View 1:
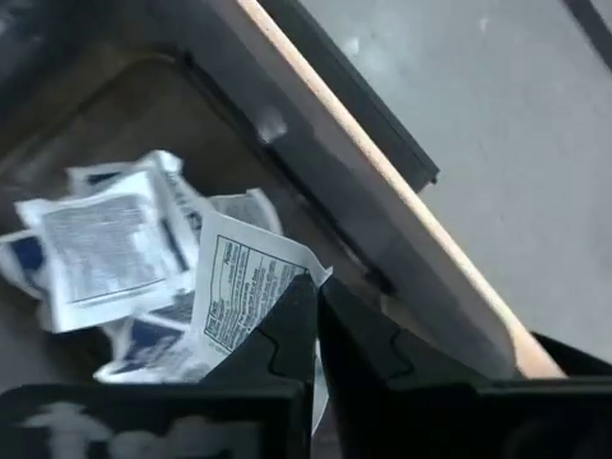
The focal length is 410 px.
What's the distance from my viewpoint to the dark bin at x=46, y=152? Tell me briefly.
Approximately 17.3 cm.
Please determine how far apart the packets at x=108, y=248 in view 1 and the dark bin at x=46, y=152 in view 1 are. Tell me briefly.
Approximately 7.1 cm.
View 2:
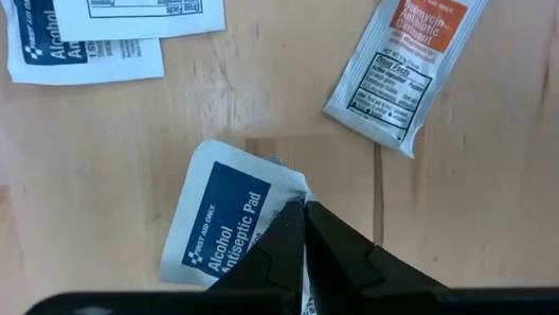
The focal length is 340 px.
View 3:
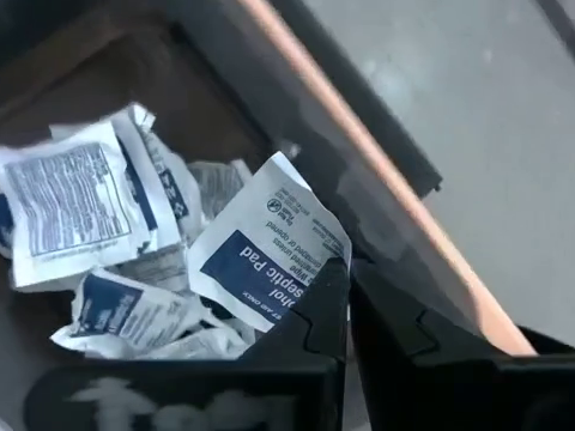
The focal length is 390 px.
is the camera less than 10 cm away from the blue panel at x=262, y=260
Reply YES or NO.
NO
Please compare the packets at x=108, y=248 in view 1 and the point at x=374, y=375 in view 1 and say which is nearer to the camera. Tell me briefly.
Should be the point at x=374, y=375 in view 1.
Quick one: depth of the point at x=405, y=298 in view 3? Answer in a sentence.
The camera is 7.8 cm from the point at x=405, y=298 in view 3.
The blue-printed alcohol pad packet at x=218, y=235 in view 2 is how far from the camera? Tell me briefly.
12.6 cm, roughly.
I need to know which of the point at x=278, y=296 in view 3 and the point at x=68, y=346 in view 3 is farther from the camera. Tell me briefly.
Probably the point at x=278, y=296 in view 3.
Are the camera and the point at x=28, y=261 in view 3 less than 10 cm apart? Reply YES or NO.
NO
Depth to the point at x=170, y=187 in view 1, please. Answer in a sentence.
It's 14.3 cm away.
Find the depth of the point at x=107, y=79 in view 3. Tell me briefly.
Roughly 18.6 cm from the viewpoint.
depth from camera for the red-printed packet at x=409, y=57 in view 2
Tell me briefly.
Close to 11.8 cm.
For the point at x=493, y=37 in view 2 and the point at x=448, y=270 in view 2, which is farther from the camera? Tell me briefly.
The point at x=448, y=270 in view 2, I'd say.
